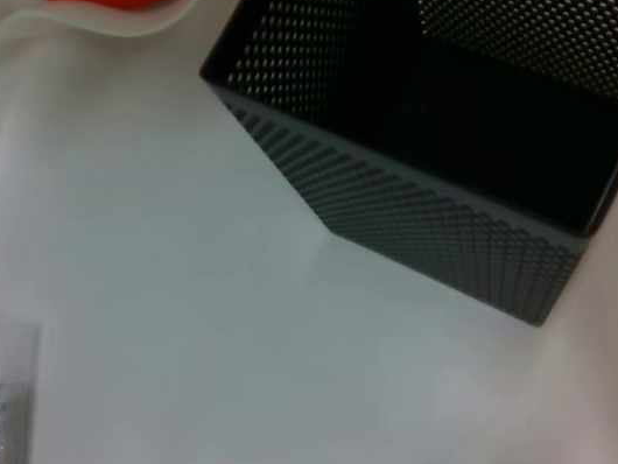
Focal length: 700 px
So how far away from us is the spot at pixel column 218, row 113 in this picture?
24.7 cm
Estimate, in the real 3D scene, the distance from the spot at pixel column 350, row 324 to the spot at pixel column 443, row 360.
3.0 cm
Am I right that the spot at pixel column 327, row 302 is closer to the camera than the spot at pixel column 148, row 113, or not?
yes
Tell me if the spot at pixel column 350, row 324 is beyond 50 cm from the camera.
no
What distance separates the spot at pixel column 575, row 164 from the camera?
21.1 cm
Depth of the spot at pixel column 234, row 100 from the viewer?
12.8 cm
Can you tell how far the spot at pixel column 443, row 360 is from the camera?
20.8 cm
